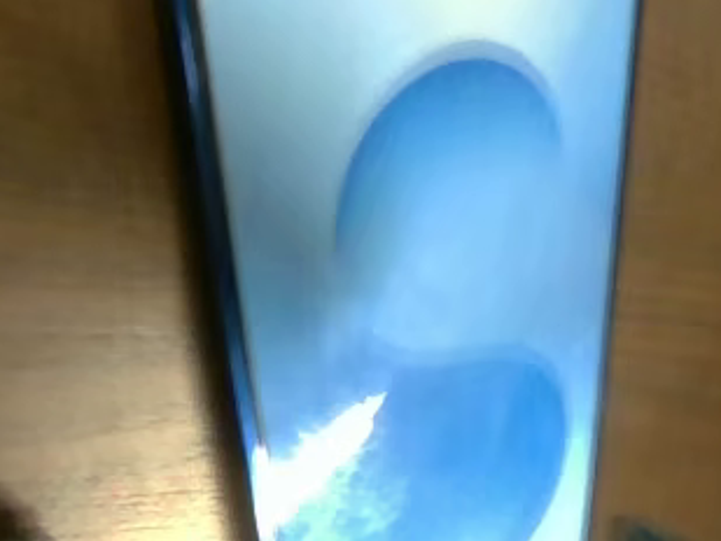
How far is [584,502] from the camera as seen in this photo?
0.536ft

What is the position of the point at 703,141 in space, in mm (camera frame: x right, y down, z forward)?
(71, -27, 160)

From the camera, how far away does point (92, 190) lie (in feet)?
0.286

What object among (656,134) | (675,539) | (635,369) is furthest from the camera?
(675,539)

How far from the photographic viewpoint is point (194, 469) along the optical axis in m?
0.108

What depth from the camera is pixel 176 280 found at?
97mm

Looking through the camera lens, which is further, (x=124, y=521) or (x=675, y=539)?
(x=675, y=539)

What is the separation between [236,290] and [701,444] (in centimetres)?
16.0

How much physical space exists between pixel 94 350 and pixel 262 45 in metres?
0.042

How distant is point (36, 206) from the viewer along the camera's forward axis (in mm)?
84

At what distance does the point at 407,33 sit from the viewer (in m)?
0.098

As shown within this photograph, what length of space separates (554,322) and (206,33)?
0.081 m

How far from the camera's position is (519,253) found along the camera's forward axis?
0.125 meters

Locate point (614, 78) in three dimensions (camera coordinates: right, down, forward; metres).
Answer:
(0.042, -0.032, 0.127)

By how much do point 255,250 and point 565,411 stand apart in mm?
80

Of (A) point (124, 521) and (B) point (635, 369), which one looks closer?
(A) point (124, 521)

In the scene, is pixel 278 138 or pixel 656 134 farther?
pixel 656 134

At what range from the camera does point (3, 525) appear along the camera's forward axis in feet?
0.303

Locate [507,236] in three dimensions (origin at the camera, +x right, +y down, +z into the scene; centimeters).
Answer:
(2.3, -0.5, 12.2)

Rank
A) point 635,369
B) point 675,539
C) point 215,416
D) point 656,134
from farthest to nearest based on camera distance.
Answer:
point 675,539 > point 635,369 > point 656,134 > point 215,416

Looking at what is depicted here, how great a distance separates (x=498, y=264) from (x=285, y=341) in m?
0.040

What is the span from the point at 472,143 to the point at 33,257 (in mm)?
62

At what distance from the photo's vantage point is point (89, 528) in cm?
10.0
